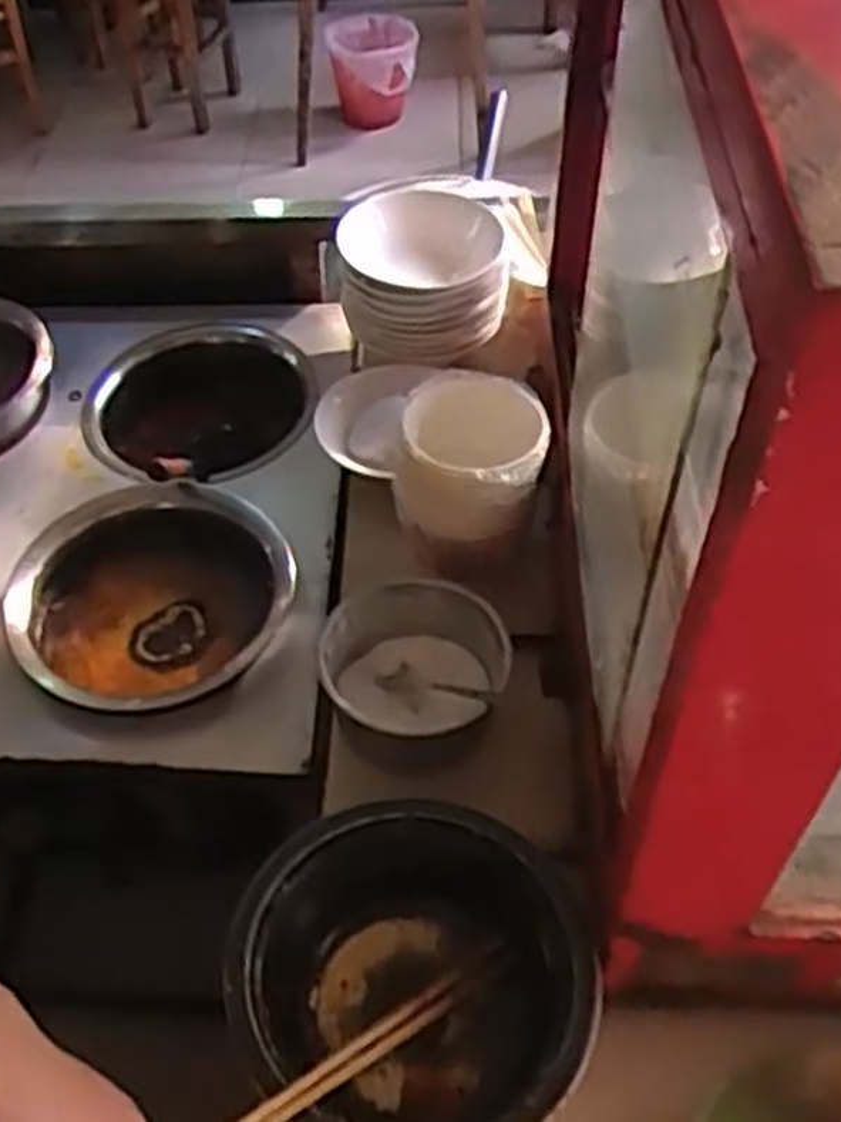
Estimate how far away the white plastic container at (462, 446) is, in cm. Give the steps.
Opposite edges: (471, 371), (471, 543)
Physical span ~ 15.3 cm
Apparent span = 543 - 371 = 172 px
Focal length ~ 1100 px
Distance from the camera = focal length * physical span / apparent span = 1100 * 15.3 / 172 = 97.8 cm
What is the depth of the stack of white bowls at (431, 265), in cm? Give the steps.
Opposite edges: (419, 187), (419, 364)
Physical span ~ 18.8 cm
Apparent span = 364 - 187 = 177 px
Distance from the camera = focal length * physical span / apparent span = 1100 * 18.8 / 177 = 116.8 cm
